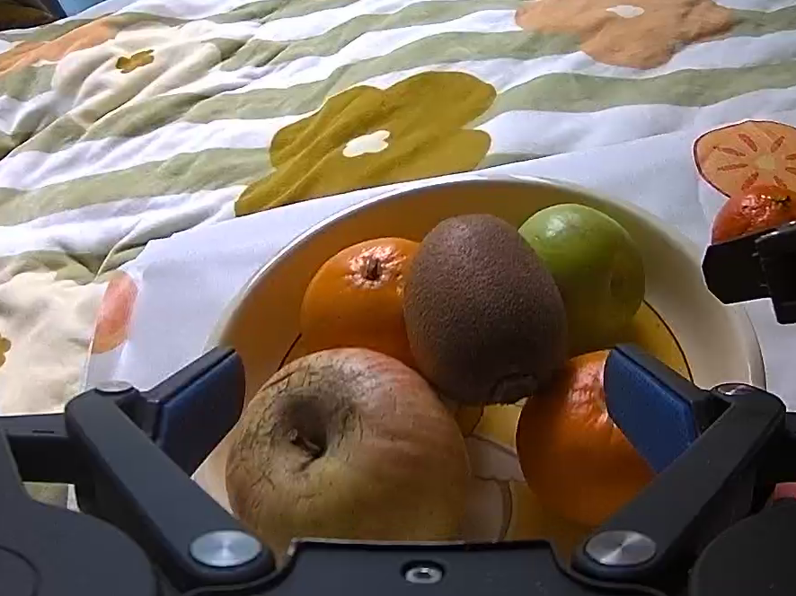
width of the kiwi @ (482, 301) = 5 centimetres.
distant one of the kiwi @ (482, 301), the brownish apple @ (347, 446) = The kiwi.
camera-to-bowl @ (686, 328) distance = 24 centimetres.
